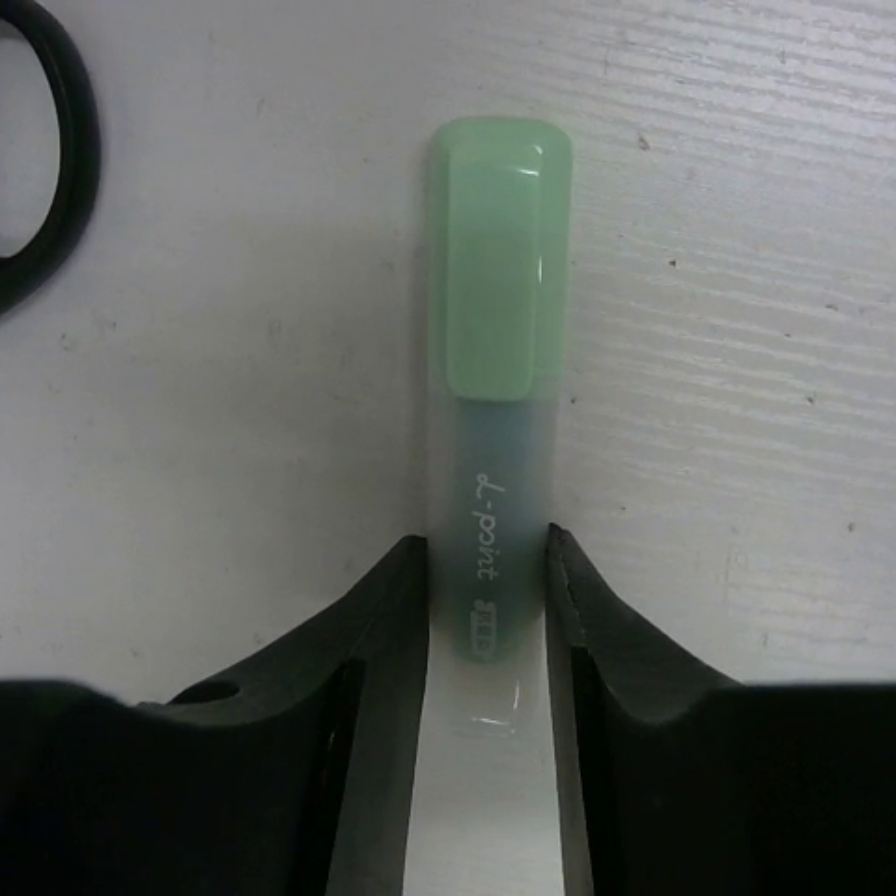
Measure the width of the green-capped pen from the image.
approx. 23 millimeters

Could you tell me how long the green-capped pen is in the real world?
approx. 101 millimeters

